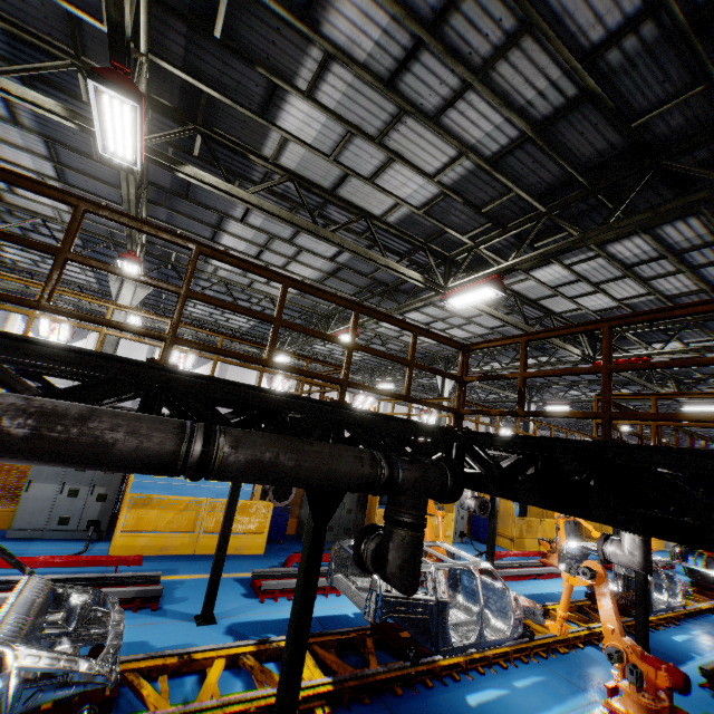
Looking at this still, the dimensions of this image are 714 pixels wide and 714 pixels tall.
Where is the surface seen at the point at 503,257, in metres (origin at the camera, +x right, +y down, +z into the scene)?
(3.96, -2.69, 9.63)

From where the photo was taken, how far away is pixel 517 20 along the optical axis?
4480mm

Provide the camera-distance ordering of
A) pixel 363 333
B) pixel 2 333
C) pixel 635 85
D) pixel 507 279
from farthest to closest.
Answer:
pixel 363 333
pixel 507 279
pixel 635 85
pixel 2 333

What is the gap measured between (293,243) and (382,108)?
5.34 metres

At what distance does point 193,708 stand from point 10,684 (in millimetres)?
2041

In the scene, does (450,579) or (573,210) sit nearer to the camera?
(573,210)

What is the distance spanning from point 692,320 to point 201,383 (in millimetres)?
14188

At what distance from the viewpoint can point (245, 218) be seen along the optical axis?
32.2 feet

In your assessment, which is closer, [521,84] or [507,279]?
[521,84]

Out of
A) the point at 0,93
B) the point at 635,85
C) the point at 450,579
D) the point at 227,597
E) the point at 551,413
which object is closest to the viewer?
the point at 551,413

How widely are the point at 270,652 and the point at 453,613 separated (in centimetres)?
440

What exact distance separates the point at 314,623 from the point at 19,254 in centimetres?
1877

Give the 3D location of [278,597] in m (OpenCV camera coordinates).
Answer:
(-1.83, 5.58, 8.29)

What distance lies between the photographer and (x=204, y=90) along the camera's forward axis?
20.0ft

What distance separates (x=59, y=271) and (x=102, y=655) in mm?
4250

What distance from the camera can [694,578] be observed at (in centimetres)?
1493

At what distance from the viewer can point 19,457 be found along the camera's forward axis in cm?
251

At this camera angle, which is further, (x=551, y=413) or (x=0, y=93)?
(x=0, y=93)

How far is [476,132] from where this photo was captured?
20.0 ft

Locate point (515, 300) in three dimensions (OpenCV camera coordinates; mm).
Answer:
(5055, -1791, 11352)

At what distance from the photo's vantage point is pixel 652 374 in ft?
52.3

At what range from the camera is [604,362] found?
3.84m

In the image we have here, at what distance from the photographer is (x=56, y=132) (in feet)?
25.5
